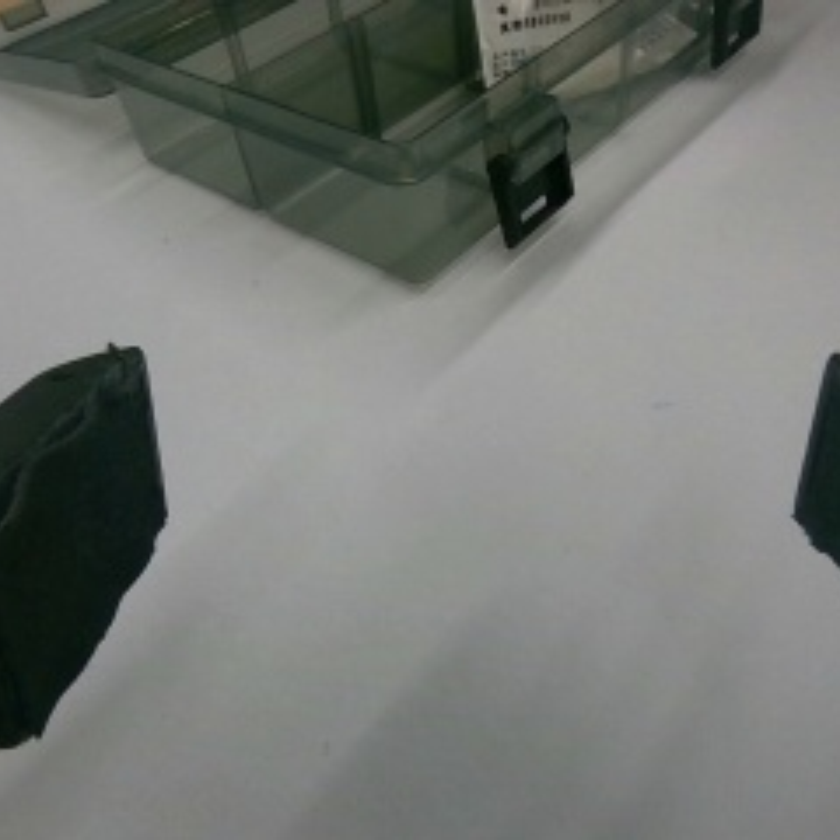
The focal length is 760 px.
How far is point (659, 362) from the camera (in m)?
0.174
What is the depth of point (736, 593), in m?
0.136
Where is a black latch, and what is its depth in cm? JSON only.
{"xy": [526, 155], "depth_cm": 18.7}
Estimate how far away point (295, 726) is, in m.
0.127
